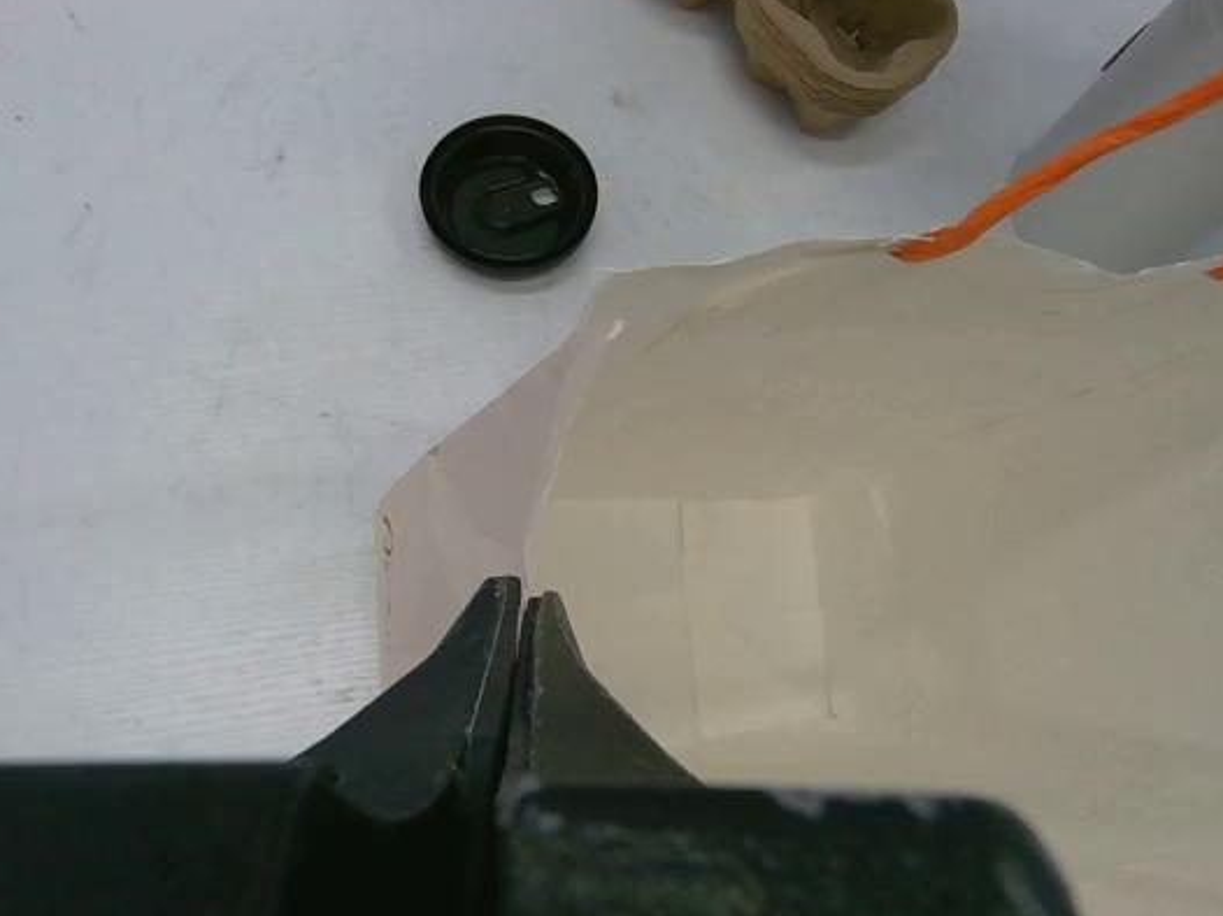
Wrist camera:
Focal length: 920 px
Input: Do you know how wide the black lid is, in m? Reply in plain English.
Output: I'd put it at 0.089 m.
Input: what depth is the paper bag at
I need it in m. Reply in plain English.
Output: Roughly 0.388 m from the viewpoint.
Input: Could you tell me how far apart the paper bag located at x=880, y=524 and the black lid located at x=508, y=189 really are, in m? Reply in plain English.
Output: About 0.254 m.
